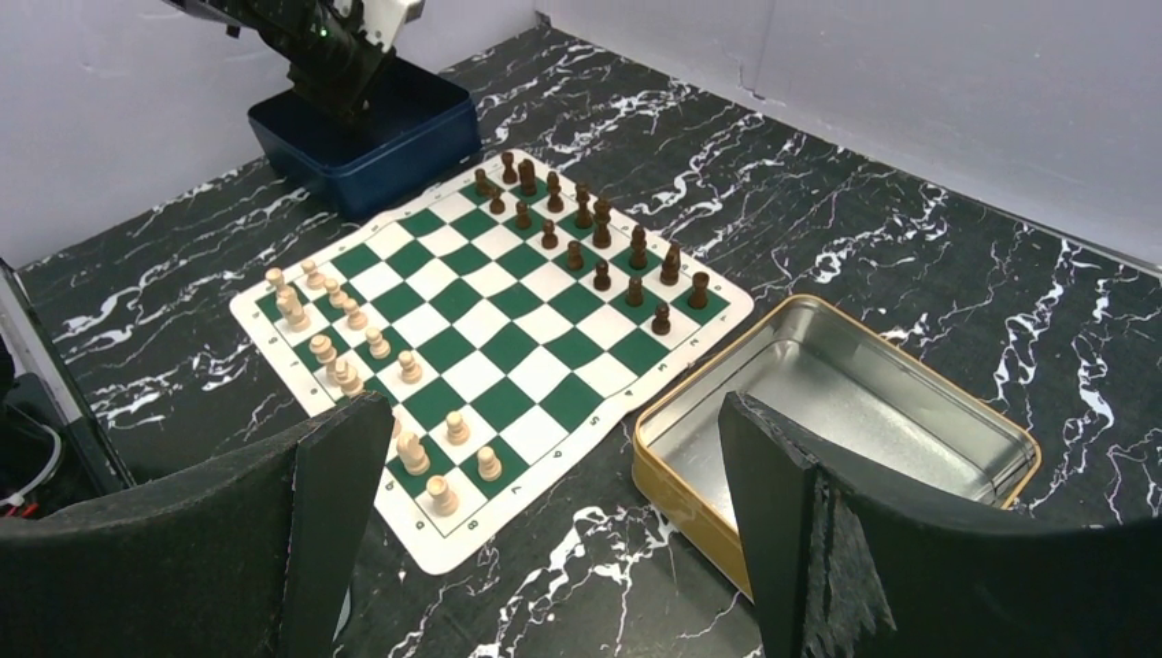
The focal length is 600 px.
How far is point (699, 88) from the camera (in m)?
0.74
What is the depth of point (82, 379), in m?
0.48
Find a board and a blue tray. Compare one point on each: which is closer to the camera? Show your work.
Board: at (543, 357), depth ≈ 47.5 cm
Blue tray: at (365, 165), depth ≈ 56.1 cm
Comparison: 47.5 < 56.1
Closer to the camera: board
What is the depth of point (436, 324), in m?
0.50
